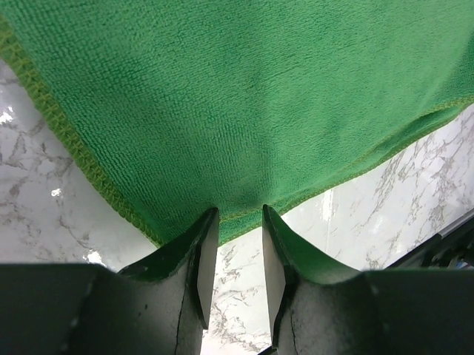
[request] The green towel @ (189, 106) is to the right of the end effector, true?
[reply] nope
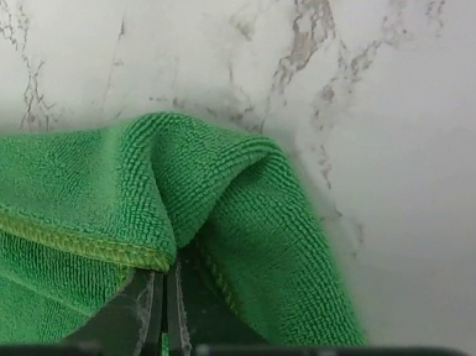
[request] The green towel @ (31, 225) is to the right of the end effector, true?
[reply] nope
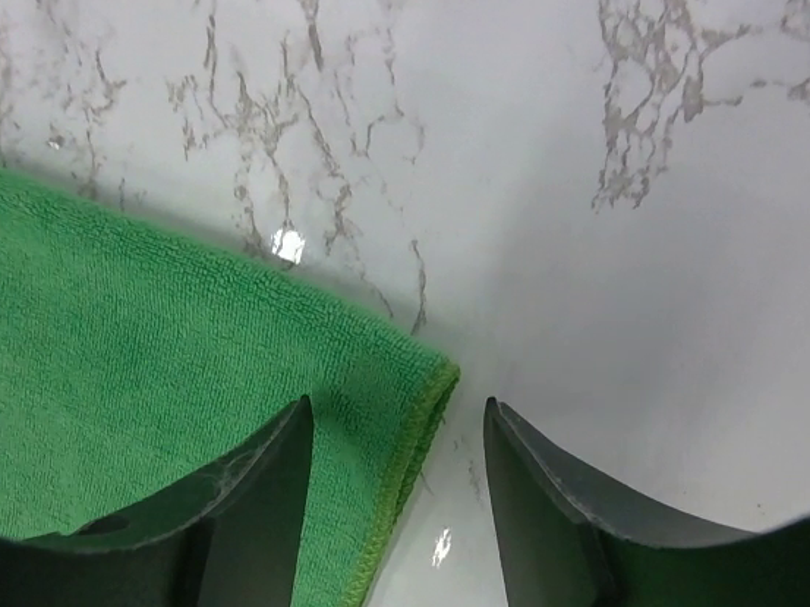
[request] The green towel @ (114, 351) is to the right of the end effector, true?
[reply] nope
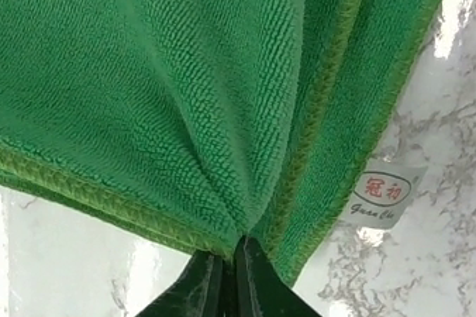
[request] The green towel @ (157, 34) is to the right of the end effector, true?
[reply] nope
